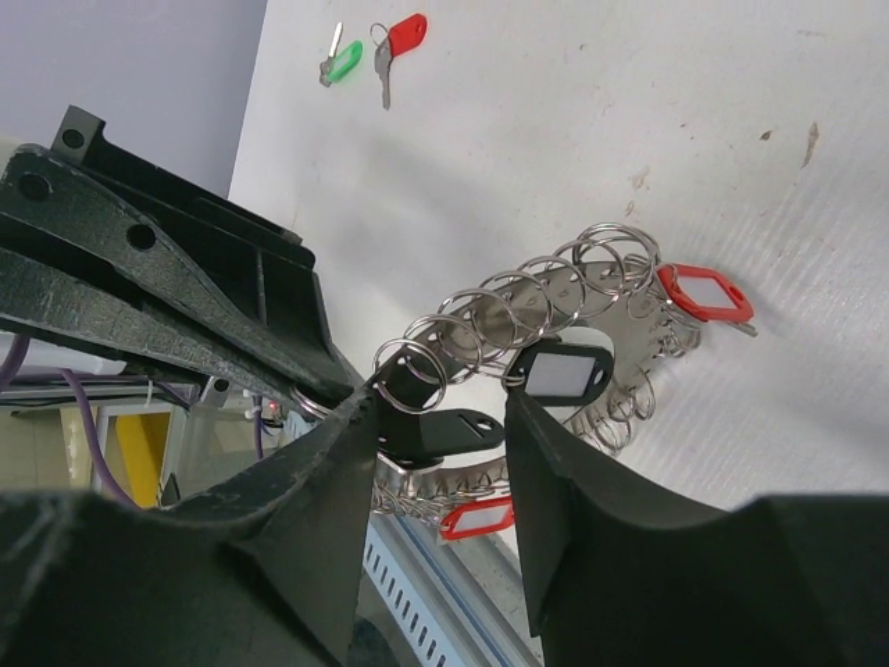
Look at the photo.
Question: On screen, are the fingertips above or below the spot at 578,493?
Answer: Above.

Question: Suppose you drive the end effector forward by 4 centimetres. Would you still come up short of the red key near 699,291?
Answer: Yes.

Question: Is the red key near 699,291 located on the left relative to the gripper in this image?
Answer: No.

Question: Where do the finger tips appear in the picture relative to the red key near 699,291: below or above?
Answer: Below.

